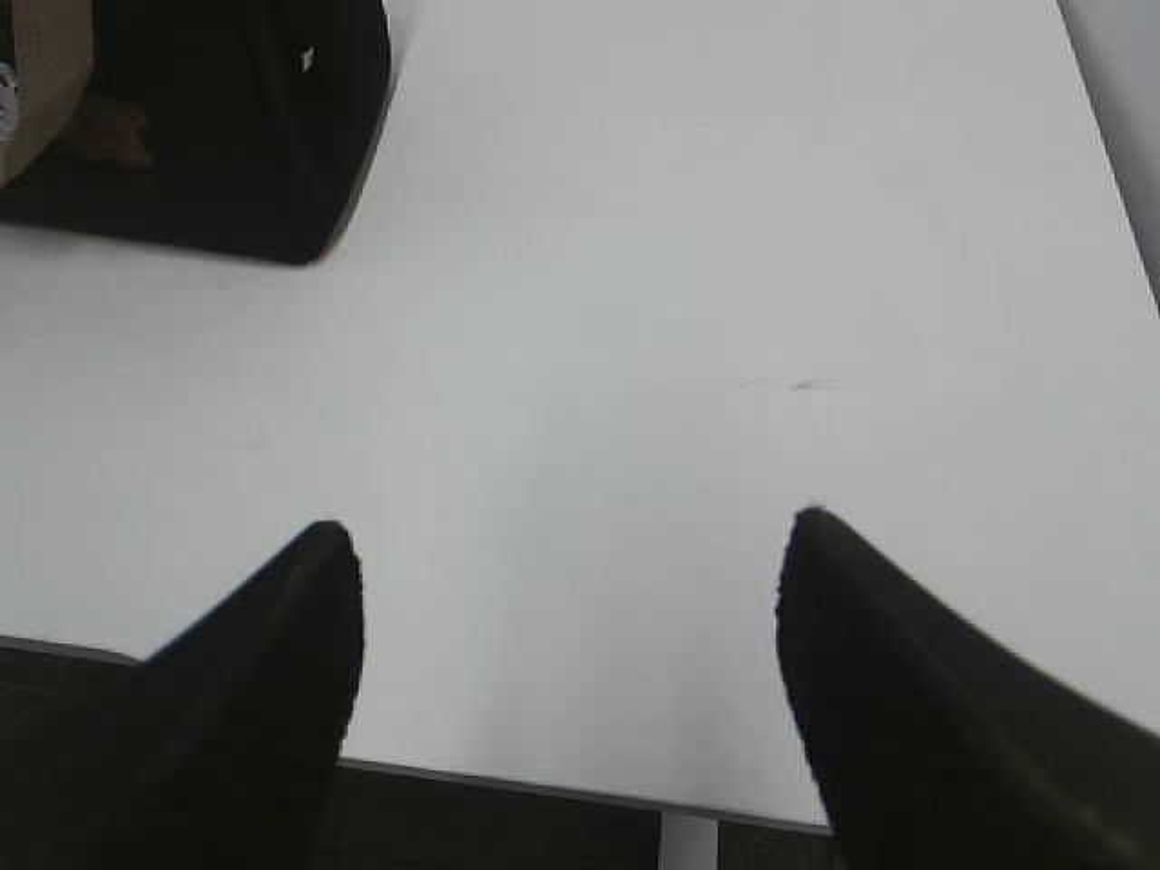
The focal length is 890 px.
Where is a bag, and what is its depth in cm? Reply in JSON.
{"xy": [218, 129], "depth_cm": 36.8}
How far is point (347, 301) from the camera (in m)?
0.412
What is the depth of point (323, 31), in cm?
39.4
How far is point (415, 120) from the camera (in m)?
0.479
